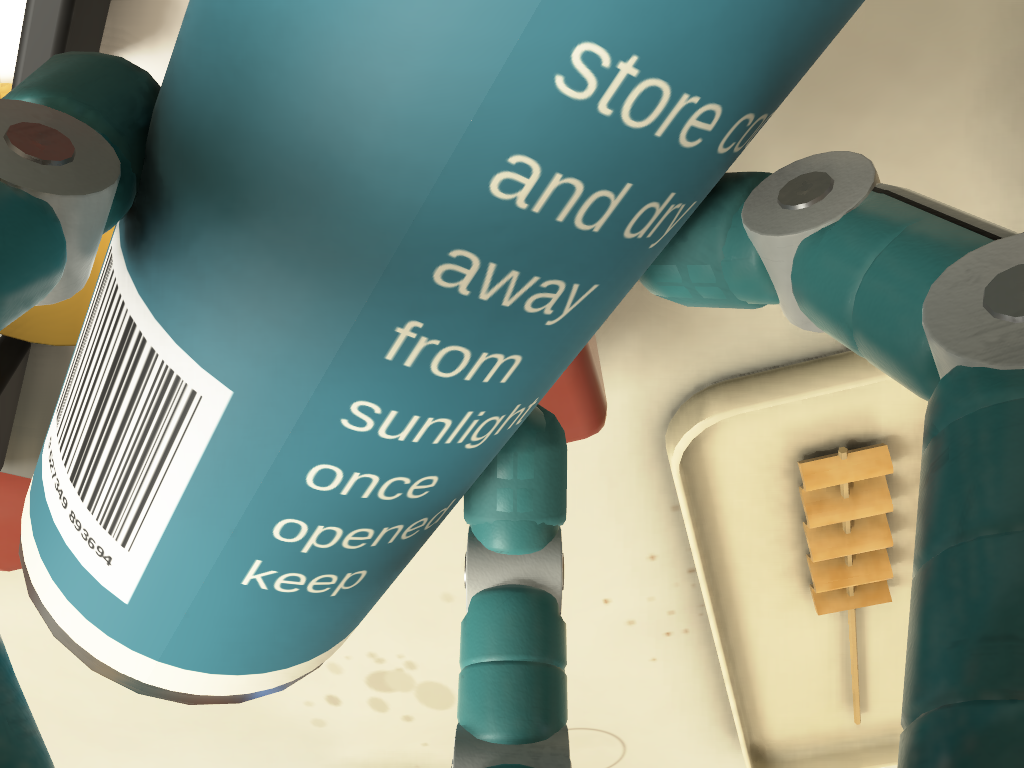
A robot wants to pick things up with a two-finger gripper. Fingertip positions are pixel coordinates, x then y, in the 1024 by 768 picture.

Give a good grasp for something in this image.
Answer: [[773, 465], [903, 439]]

